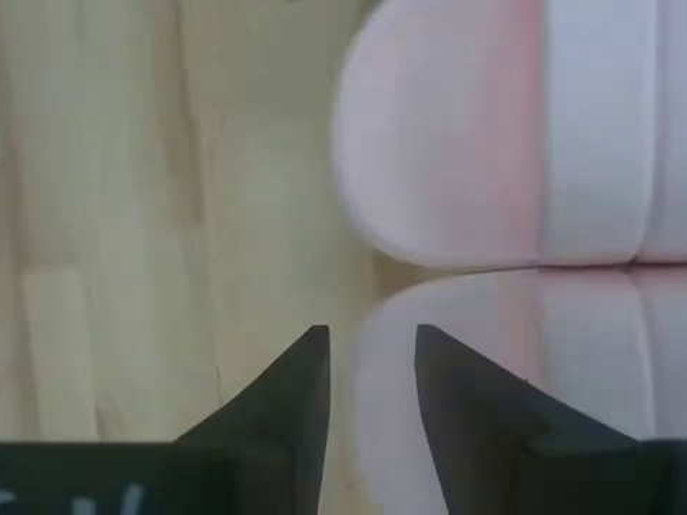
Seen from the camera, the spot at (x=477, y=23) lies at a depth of 12 centimetres.
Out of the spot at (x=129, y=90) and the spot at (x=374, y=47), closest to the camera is the spot at (x=374, y=47).
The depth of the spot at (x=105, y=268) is 32 centimetres.
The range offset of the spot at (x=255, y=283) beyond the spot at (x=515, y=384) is 23 centimetres.
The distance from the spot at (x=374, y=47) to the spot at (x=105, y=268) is 26 centimetres.
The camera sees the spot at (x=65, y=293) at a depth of 32 centimetres.
